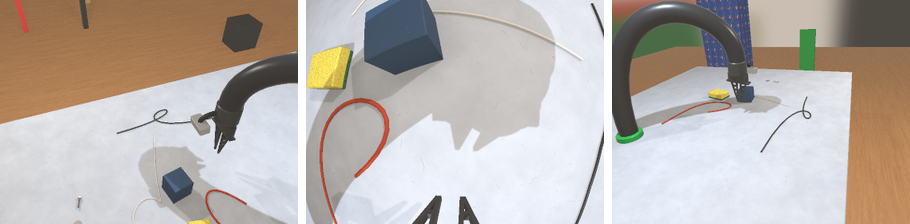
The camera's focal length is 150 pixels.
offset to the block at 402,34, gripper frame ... 0.039 m to the left, 0.129 m up, 0.012 m forward
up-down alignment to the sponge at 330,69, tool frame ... 0.130 m up
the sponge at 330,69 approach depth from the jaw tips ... 0.056 m
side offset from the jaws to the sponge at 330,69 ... 0.174 m to the left
